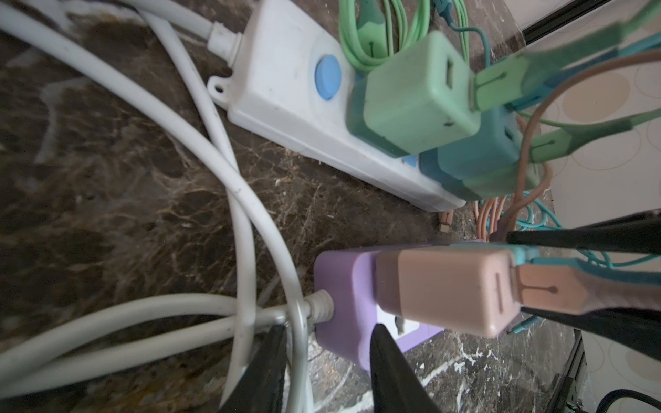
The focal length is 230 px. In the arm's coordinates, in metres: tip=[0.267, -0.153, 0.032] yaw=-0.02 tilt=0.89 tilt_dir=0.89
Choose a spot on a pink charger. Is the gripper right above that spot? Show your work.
Pink charger: at (447, 290)
Spot straight below the gripper: (314, 335)
Offset right in the picture ≈ 0.026 m
Offset up in the picture ≈ 0.020 m
Picture right, in the arm's axes = (cos(yaw), sin(yaw)) = (cos(-0.02), sin(-0.02)) = (1.000, -0.020)
Picture up, in the arm's axes = (-sin(yaw), cos(yaw)) = (0.020, 1.000)
Move = offset right × picture right + offset up × picture up = 0.026 × (1.000, -0.020) + 0.020 × (0.020, 1.000) = (0.026, 0.019) m
Goal = tip + move = (0.267, -0.153) + (0.026, 0.019) = (0.293, -0.134) m
Length of the move = √(0.026² + 0.019²) = 0.032 m
Lined up (within 0.02 m)? 0.032 ≥ 0.02, so no
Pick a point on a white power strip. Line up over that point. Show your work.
White power strip: at (286, 93)
Spot straight below the gripper: (314, 335)
Offset right in the picture ≈ -0.023 m
Offset up in the picture ≈ 0.093 m
Picture right, in the arm's axes = (cos(yaw), sin(yaw)) = (cos(-0.02), sin(-0.02)) = (1.000, -0.020)
Picture up, in the arm's axes = (-sin(yaw), cos(yaw)) = (0.020, 1.000)
Move = offset right × picture right + offset up × picture up = -0.023 × (1.000, -0.020) + 0.093 × (0.020, 1.000) = (-0.021, 0.093) m
Goal = tip + move = (0.267, -0.153) + (-0.021, 0.093) = (0.246, -0.060) m
Length of the move = √((-0.021)² + 0.093²) = 0.095 m
Already lined up (within 0.02 m)? 0.095 ≥ 0.02, so no
